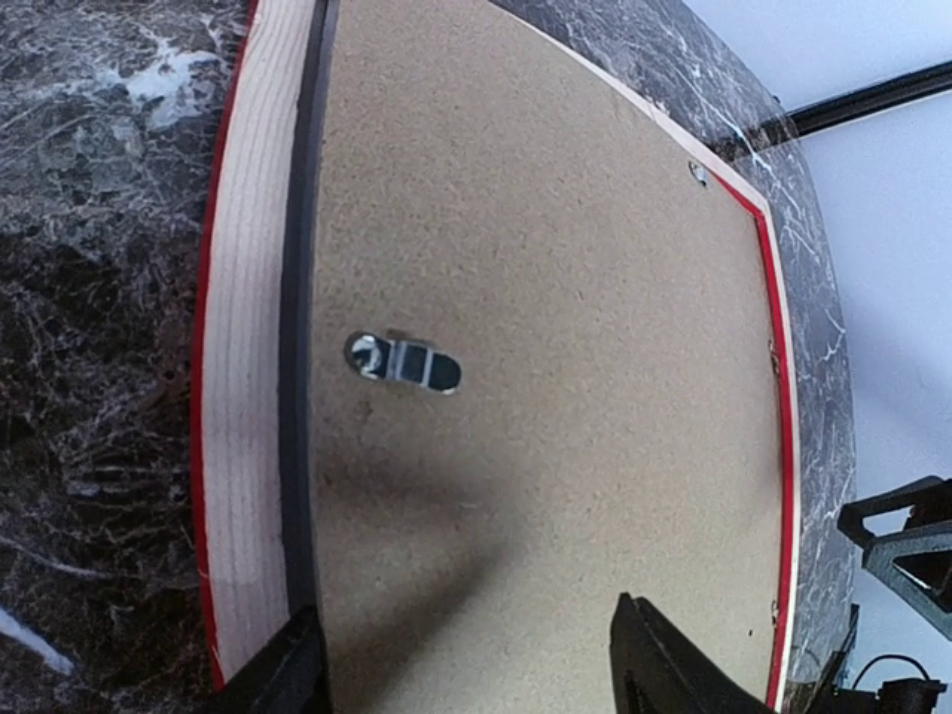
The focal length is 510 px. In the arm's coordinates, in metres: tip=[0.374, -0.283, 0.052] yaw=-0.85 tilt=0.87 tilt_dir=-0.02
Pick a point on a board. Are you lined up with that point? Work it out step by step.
Board: pixel (564, 372)
Where the gripper would land if lowered straight down: (411, 603)
Error right in the picture: about 0.056 m
Error up in the picture: about 0.060 m
Picture right, in the arm's axes = (cos(yaw), sin(yaw)) = (cos(-0.85), sin(-0.85)) = (0.660, -0.751)
Picture up, in the arm's axes = (-sin(yaw), cos(yaw)) = (0.751, 0.660)
Move = error right * picture right + error up * picture up = 0.056 * (0.660, -0.751) + 0.060 * (0.751, 0.660) = (0.082, -0.002) m
New position = tip + move = (0.374, -0.283) + (0.082, -0.002) = (0.456, -0.285) m
Length of the move = sqrt(0.082^2 + (-0.002)^2) = 0.082 m
Lined up (within 0.02 m)? 0.082 >= 0.02, so no
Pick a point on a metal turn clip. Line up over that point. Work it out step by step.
Metal turn clip: pixel (405, 362)
Where the gripper would land if lowered straight down: (411, 603)
Error right in the picture: about -0.003 m
Error up in the picture: about 0.057 m
Picture right, in the arm's axes = (cos(yaw), sin(yaw)) = (cos(-0.85), sin(-0.85)) = (0.660, -0.751)
Picture up, in the arm's axes = (-sin(yaw), cos(yaw)) = (0.751, 0.660)
Move = error right * picture right + error up * picture up = -0.003 * (0.660, -0.751) + 0.057 * (0.751, 0.660) = (0.041, 0.040) m
New position = tip + move = (0.374, -0.283) + (0.041, 0.040) = (0.415, -0.243) m
Length of the move = sqrt(0.041^2 + 0.040^2) = 0.057 m
Lined up to begin with (within 0.02 m)? 0.057 >= 0.02, so no
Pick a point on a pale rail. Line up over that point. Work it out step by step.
Pale rail: pixel (246, 415)
Where the gripper would land if lowered straight down: (411, 603)
Error right in the picture: about -0.038 m
Error up in the picture: about 0.044 m
Picture right, in the arm's axes = (cos(yaw), sin(yaw)) = (cos(-0.85), sin(-0.85)) = (0.660, -0.751)
Picture up, in the arm's axes = (-sin(yaw), cos(yaw)) = (0.751, 0.660)
Move = error right * picture right + error up * picture up = -0.038 * (0.660, -0.751) + 0.044 * (0.751, 0.660) = (0.008, 0.058) m
New position = tip + move = (0.374, -0.283) + (0.008, 0.058) = (0.382, -0.225) m
Length of the move = sqrt(0.008^2 + 0.058^2) = 0.059 m
Lined up to begin with (within 0.02 m)? 0.059 >= 0.02, so no
